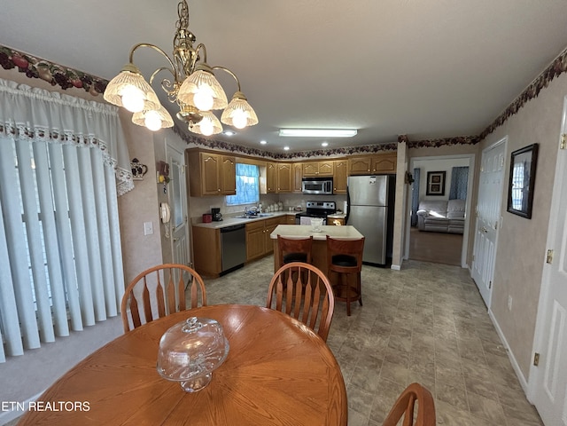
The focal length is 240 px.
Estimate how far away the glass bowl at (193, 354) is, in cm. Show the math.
Edges: (193, 316), (193, 392)
Real span parallel to the image plane ≈ 30.5 cm
Span in pixels = 392 − 316 = 76 px
Depth = focal length × real span ÷ span in pixels = 240 × 30.5 ÷ 76 = 96.3 cm
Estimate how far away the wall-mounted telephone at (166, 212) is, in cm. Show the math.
Edges: (164, 202), (166, 223)
Real span parallel to the image plane ≈ 20.3 cm
Span in pixels = √((166 − 164)² + (223 − 202)²) = 21 px
Depth = focal length × real span ÷ span in pixels = 240 × 20.3 ÷ 21 = 232.0 cm
